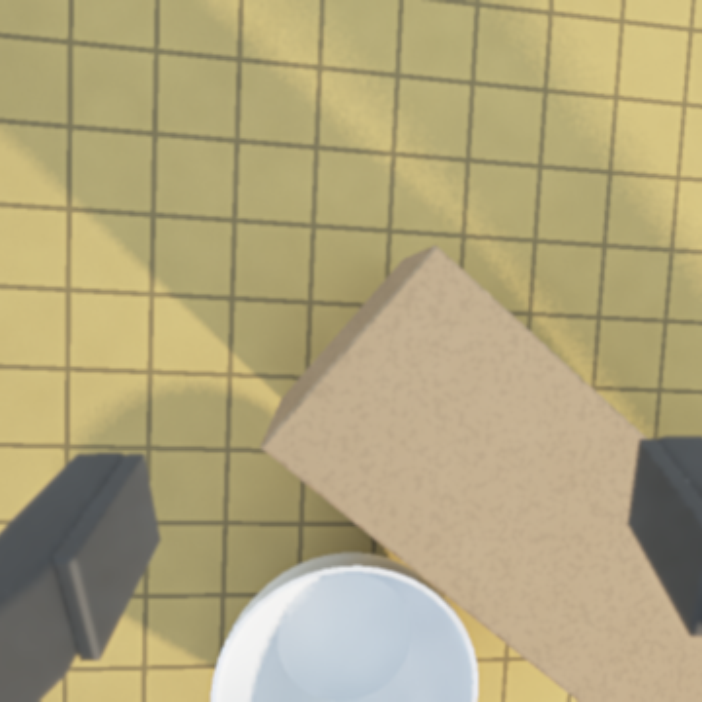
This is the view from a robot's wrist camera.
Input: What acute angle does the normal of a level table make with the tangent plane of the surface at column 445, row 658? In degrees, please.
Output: 29 deg.
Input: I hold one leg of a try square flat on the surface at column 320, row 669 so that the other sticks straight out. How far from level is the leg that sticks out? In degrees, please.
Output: 90 deg.
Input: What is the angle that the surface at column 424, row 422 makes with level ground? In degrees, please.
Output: 0 deg.
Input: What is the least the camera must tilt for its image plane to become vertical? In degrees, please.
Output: 84 deg.
